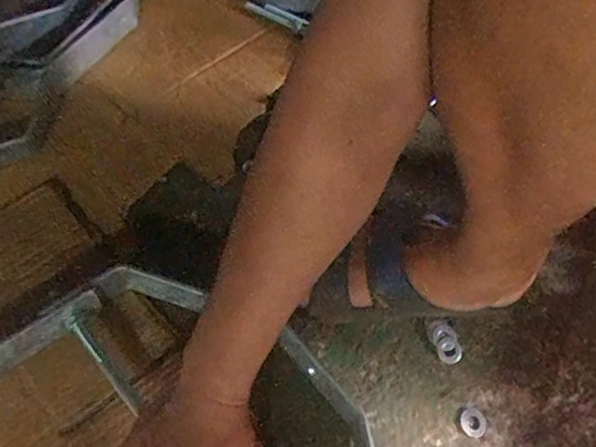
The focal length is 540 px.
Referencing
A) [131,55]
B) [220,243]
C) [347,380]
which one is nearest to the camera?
[347,380]

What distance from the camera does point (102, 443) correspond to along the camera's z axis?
1.483 ft

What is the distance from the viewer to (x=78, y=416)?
0.460 m

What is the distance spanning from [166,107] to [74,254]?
0.224m

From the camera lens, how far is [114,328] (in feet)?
1.628

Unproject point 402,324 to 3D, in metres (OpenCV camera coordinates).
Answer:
(0.105, 0.102, 0.541)

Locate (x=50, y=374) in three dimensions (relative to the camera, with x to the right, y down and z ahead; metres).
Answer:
(-0.217, 0.132, 0.471)

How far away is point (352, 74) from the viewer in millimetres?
322

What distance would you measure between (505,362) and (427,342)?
0.083 metres

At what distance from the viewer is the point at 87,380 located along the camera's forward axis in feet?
1.549

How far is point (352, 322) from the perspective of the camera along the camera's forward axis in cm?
53.7

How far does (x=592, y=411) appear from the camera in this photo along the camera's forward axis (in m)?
0.525

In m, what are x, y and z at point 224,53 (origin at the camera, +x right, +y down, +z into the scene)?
(-0.094, -0.219, 0.690)

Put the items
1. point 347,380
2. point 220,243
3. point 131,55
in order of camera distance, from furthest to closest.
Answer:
point 131,55 → point 220,243 → point 347,380

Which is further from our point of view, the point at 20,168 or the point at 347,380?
the point at 20,168

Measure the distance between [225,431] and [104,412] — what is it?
5.37 inches

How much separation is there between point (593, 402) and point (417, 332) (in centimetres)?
18.5

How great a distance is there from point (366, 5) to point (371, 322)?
0.328m

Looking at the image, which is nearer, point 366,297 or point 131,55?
point 366,297

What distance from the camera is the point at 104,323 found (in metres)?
0.494

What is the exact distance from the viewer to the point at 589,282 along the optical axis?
23.42 inches

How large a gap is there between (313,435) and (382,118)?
11.66 inches
